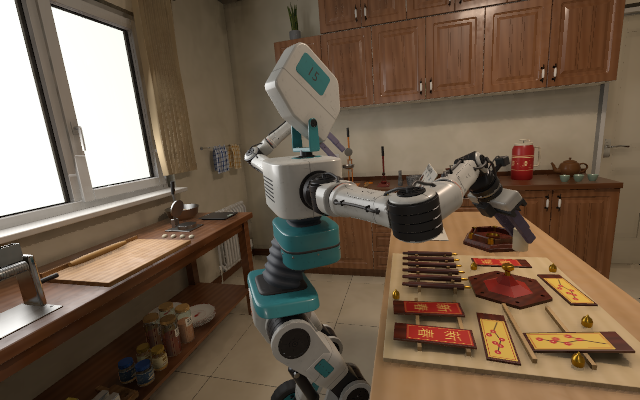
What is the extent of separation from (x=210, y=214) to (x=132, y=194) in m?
0.502

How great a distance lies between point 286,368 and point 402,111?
225.3 cm

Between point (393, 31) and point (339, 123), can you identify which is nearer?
point (393, 31)

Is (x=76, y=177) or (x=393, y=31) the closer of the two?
(x=76, y=177)

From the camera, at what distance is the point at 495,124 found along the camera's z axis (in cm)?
263.4

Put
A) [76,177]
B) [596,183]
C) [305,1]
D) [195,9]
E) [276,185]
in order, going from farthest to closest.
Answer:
[305,1] → [195,9] → [596,183] → [76,177] → [276,185]

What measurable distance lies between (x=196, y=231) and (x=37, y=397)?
99.6 cm

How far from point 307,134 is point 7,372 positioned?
3.682 feet

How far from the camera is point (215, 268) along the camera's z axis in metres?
2.815

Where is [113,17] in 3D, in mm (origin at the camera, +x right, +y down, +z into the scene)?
(-1264, -1117, 1891)

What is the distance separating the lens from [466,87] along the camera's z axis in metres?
2.379

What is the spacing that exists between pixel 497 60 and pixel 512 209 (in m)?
2.075

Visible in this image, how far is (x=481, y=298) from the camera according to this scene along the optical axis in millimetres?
784

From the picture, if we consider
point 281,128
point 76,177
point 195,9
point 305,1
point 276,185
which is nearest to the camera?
point 276,185

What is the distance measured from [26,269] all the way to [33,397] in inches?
35.16

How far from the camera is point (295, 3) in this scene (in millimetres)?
2837

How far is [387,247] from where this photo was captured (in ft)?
8.646

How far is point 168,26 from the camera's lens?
2.182 meters

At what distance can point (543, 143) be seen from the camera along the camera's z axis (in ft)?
8.445

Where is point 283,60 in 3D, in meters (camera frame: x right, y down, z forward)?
(-0.109, -0.417, 0.922)

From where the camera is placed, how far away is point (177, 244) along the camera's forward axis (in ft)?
5.117

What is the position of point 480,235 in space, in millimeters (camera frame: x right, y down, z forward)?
(589, 130, 1134)

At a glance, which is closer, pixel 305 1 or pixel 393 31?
pixel 393 31
